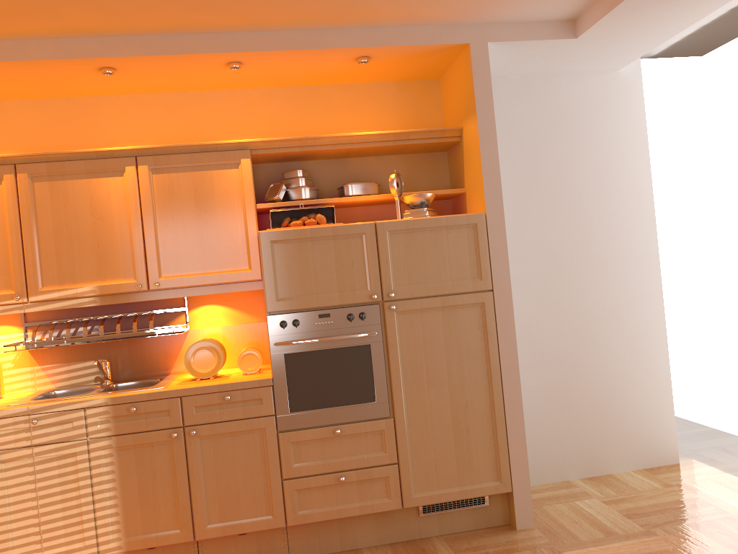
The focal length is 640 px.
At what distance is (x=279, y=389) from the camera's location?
10.6 ft

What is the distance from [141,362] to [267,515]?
117 cm

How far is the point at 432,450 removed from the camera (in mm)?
3343

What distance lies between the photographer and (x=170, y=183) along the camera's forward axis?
342cm

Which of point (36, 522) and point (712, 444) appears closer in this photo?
point (36, 522)

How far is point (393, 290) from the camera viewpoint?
331cm

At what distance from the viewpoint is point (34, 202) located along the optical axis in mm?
3311

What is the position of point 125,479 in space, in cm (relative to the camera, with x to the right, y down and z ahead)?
(-118, 98, 310)

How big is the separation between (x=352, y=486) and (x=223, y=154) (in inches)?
73.9

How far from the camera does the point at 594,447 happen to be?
4109mm

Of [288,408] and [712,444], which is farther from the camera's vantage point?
[712,444]

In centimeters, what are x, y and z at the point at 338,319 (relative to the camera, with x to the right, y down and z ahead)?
(-16, 22, 327)

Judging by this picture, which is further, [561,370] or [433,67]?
[561,370]

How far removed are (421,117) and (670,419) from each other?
8.37 feet

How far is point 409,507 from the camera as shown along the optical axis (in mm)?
3309

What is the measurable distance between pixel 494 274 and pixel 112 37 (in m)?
2.25

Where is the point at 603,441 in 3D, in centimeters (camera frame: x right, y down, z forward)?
(151, 106, 412)

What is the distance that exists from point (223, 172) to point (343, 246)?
0.79 meters

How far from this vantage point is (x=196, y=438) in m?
3.15

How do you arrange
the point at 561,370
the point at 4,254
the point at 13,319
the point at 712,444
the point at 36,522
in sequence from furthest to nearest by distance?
the point at 712,444 → the point at 561,370 → the point at 13,319 → the point at 4,254 → the point at 36,522

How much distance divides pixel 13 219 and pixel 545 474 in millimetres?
3416

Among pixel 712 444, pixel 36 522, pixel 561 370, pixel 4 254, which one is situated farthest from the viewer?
pixel 712 444

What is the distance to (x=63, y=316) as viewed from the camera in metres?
3.63
